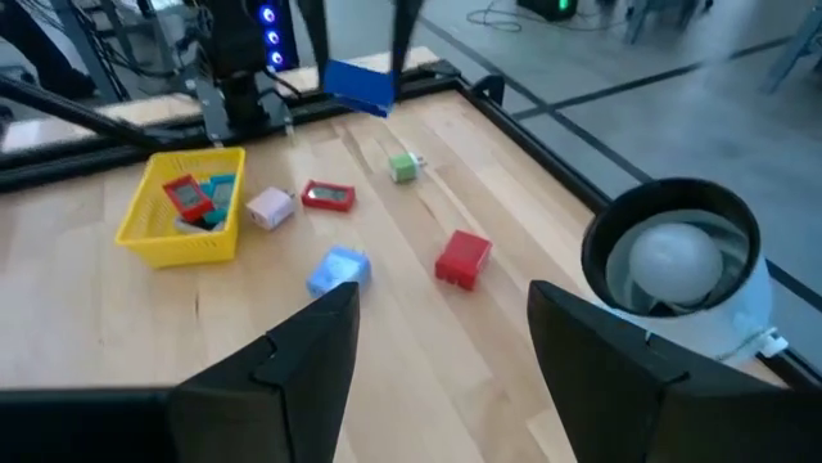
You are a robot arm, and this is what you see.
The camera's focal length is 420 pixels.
The red block near (464,257) right of the gripper? -> Yes
Tell me the along-axis distance from the gripper's tips to the blue block near (343,265). -> 11.9 inches along the approach axis.
tool tip to the yellow tray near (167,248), distance please -> I estimate 16.5 inches.
For the blue block near (343,265), what's the left/right correction for the gripper? -> About 3.2 inches left, I think.
